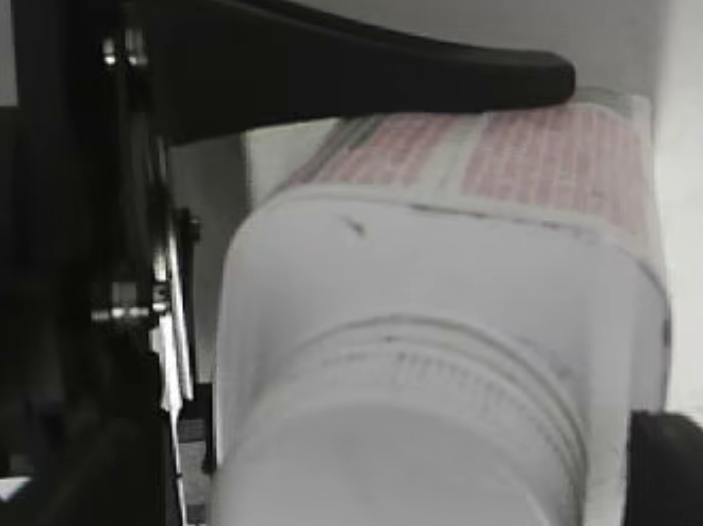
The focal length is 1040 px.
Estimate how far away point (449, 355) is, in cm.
11.1
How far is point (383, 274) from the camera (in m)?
0.12
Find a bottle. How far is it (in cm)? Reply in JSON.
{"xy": [444, 336], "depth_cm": 11.5}
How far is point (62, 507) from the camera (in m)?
0.10
